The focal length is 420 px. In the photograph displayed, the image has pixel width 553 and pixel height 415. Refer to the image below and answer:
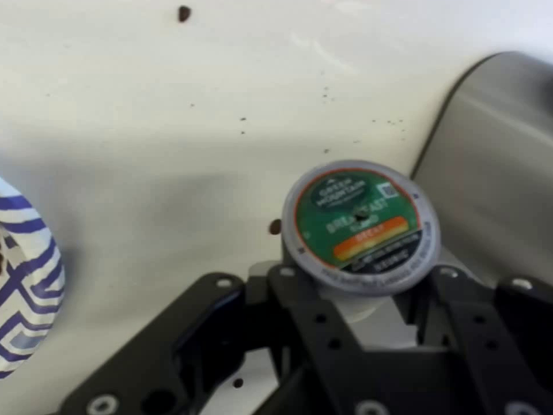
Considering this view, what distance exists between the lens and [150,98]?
0.598ft

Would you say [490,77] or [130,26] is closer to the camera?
[130,26]

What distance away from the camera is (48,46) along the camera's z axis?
156mm

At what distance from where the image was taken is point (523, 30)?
0.243 m

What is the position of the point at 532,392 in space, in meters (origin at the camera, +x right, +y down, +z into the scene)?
(0.044, 0.032, 0.075)

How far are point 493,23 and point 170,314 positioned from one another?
229 mm

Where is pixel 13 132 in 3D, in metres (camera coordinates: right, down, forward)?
(-0.107, -0.030, 0.169)

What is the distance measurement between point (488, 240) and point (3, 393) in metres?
0.291

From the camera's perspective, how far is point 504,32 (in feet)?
0.783

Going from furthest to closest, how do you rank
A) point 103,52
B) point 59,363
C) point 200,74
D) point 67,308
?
point 59,363
point 67,308
point 200,74
point 103,52

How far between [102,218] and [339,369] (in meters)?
0.162

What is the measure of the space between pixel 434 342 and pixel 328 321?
3.9cm

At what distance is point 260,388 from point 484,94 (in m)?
0.275

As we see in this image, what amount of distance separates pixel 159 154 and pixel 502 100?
0.177 meters

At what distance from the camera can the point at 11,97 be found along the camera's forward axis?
0.529 feet

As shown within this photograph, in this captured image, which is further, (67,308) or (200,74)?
(67,308)

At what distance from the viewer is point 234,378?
33.0cm

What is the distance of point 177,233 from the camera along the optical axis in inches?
9.04

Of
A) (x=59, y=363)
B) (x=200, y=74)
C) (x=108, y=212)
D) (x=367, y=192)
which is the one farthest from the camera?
(x=59, y=363)

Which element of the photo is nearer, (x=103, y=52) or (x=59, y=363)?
(x=103, y=52)

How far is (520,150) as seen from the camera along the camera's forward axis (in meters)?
0.213

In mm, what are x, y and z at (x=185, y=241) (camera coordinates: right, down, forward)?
(-51, 19, 235)

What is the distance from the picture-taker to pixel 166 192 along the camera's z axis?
8.38 inches
